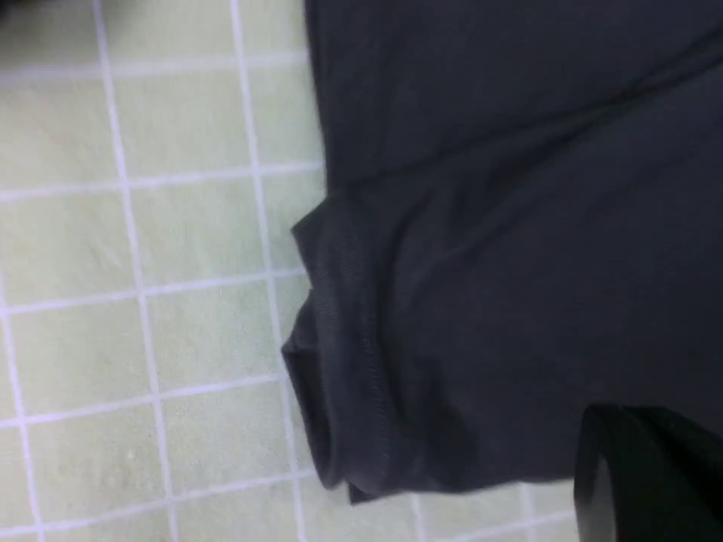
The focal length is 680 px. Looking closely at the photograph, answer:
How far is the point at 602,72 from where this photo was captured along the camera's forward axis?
0.902ft

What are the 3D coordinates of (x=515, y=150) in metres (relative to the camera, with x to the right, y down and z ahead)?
(0.058, -0.046, 0.258)

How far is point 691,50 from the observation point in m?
0.282

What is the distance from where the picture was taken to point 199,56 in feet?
0.830

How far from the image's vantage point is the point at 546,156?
0.830 ft

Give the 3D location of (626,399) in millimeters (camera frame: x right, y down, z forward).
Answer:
(111, 54, 282)

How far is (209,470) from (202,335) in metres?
0.053

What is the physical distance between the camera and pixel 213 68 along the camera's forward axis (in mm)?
254

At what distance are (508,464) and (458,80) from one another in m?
0.154

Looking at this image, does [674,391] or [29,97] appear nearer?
[29,97]

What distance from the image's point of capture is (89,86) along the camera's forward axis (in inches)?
9.74

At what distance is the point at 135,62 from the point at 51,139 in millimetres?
41

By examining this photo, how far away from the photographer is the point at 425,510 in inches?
11.02

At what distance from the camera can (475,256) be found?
0.823ft

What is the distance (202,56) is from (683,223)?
0.197 metres

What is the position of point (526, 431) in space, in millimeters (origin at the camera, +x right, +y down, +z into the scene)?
(67, 65, 272)

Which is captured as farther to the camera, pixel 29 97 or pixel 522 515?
pixel 522 515

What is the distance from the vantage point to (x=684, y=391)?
11.40 inches

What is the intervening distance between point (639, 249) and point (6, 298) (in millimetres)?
238

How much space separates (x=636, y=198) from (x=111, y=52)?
0.201 m
